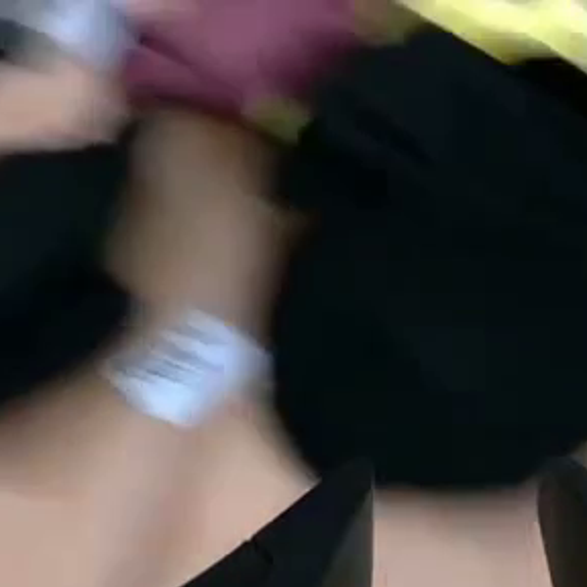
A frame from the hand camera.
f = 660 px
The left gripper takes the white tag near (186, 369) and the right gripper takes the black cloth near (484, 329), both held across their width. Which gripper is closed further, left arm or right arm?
left arm
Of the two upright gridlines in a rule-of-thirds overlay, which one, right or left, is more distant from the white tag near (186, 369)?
right
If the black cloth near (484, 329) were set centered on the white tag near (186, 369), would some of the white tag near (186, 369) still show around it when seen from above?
no
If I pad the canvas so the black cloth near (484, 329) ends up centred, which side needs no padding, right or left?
left
